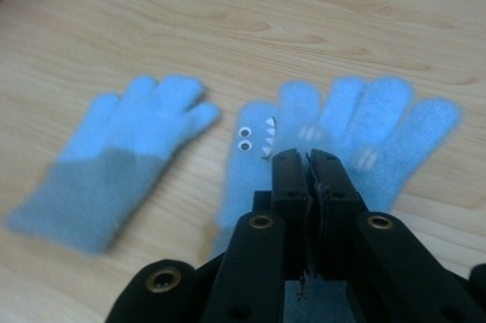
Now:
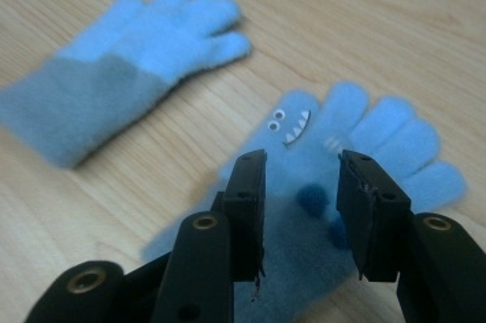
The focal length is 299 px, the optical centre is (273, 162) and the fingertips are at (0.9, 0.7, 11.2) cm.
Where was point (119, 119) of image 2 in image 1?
[133, 199]
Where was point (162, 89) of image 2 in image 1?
[160, 165]
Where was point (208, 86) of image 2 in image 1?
[195, 152]
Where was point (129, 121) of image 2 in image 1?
[141, 198]
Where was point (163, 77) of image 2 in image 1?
[159, 155]
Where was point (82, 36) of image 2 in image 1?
[75, 139]
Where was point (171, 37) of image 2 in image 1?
[154, 120]
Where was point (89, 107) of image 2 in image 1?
[105, 196]
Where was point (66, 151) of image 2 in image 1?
[98, 238]
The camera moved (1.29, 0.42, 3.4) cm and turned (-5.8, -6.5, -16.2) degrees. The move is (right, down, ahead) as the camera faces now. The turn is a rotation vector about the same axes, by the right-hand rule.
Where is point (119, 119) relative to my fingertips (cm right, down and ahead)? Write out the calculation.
Match in image 1: (133, 199)
Lens distortion: small
Corrected for the turn = (133, 199) rotated by (5.8, 6.5, 16.2) degrees = (172, 134)
Parallax in x = 172 − 119 = 53 px
Pixels from centre = 172 − 273 = -101 px
Depth = (focal length × move right − pixels from centre × move ahead) / parallax = (299 × 1.29 − (-101) × 3.4) / 53 = (385.71 − (-343.4)) / 53 = 729.11 / 53 = 13.8 cm
Right of the camera = (x − centre x) × depth / focal length = (119 − 273) × 13.8 / 299 = -7.1 cm
Down from the camera = (y − centre y) × depth / focal length = (119 − 162) × 13.8 / 299 = -2.0 cm
From the fingertips = (right, down, depth) − fingertips = (-7.1, -2.0, 13.8) − (0.9, 0.7, 11.2) = (-8.0, -2.7, 2.6) cm
Would the fingertips close on that exact spot? no
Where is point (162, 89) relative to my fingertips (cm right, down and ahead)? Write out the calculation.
Match in image 1: (160, 165)
Lens distortion: small
Corrected for the turn = (160, 165) rotated by (5.8, 6.5, 16.2) degrees = (204, 109)
Parallax in x = 204 − 162 = 42 px
Pixels from centre = 204 − 273 = -69 px
Depth = (focal length × move right − pixels from centre × move ahead) / parallax = (299 × 1.29 − (-69) × 3.4) / 42 = (385.71 − (-234.6)) / 42 = 620.31 / 42 = 14.8 cm
Right of the camera = (x − centre x) × depth / focal length = (162 − 273) × 14.8 / 299 = -5.5 cm
Down from the camera = (y − centre y) × depth / focal length = (89 − 162) × 14.8 / 299 = -3.6 cm
From the fingertips = (right, down, depth) − fingertips = (-5.5, -3.6, 14.8) − (0.9, 0.7, 11.2) = (-6.4, -4.3, 3.6) cm
Would the fingertips close on that exact spot? no
